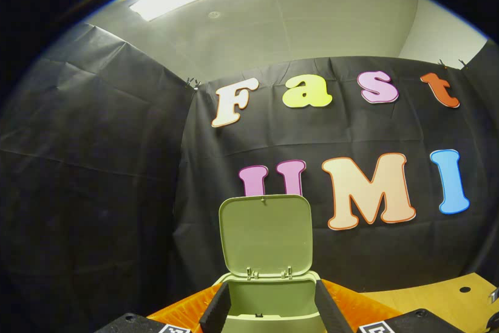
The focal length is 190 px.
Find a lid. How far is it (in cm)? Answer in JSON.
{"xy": [266, 233], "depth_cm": 38.0}
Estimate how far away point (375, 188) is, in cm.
63.6
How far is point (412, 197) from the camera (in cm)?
58.7
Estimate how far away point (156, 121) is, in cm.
69.5
